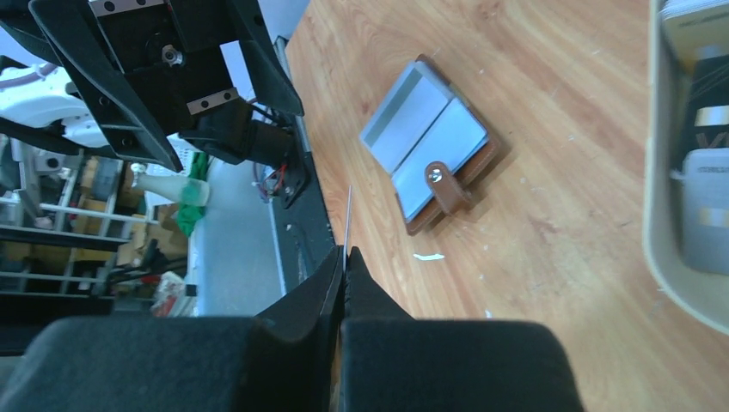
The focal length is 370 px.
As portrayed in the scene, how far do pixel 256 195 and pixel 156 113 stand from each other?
1.293 ft

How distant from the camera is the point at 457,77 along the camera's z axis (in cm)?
32.8

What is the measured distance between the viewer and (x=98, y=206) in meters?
3.933

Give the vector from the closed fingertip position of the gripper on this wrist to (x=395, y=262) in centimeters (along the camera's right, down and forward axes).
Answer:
(3.7, 3.5, 19.6)

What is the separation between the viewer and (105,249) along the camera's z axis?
4010 mm

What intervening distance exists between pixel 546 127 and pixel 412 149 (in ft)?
0.397

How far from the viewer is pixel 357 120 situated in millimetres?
448

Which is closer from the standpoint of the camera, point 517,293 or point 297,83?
point 517,293

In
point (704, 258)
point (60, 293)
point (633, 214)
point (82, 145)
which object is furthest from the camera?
point (60, 293)

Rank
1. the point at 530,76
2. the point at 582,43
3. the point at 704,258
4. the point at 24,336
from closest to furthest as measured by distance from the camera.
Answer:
1. the point at 704,258
2. the point at 582,43
3. the point at 530,76
4. the point at 24,336

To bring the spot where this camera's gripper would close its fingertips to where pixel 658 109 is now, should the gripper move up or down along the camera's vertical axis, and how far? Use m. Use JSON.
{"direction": "up", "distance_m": 0.063}

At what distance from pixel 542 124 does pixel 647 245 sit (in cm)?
12.2

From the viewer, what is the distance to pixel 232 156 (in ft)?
1.684

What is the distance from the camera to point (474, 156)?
0.904 feet

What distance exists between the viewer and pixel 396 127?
0.351 meters

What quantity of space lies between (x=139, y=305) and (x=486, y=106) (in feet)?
15.093

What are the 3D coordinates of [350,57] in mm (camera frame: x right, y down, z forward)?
(-15, -197, 497)

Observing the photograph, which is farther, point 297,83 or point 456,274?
point 297,83

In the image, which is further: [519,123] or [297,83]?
[297,83]

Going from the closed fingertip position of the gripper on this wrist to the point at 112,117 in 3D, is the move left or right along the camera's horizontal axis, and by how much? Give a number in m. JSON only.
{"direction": "left", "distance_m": 0.160}

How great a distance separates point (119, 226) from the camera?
13.218 ft

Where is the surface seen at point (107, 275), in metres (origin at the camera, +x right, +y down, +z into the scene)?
(-2.835, 0.799, 4.102)

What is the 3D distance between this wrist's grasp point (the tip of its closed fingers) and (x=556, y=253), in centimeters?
15.1

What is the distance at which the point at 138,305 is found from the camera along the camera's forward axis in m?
3.972

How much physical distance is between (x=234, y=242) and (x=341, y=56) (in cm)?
40.1

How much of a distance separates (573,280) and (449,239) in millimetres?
100

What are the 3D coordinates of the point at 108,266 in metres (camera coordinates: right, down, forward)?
(-2.834, 0.705, 4.116)
